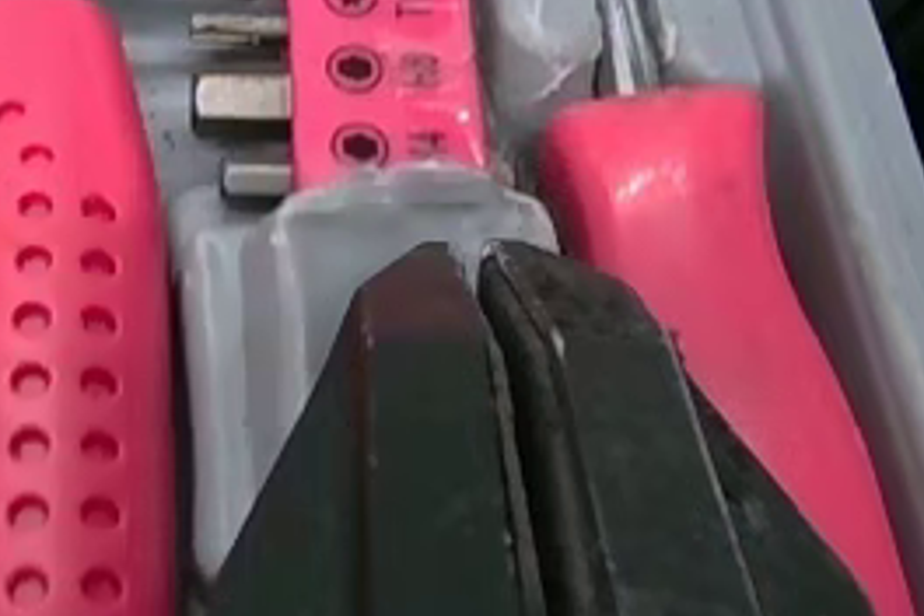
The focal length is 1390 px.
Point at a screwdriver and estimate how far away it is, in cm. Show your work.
Pixel: (649, 173)
Edges: (554, 213), (762, 150)
Size in the image = √((762 - 554)² + (213 - 150)²) = 217 px
Actual size ≈ 1.8 cm
Distance = focal length · actual size / size in the image = 1390 · 1.8 / 217 = 11.5 cm
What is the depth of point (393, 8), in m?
0.123
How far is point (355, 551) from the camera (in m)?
0.066
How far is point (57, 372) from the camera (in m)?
0.098
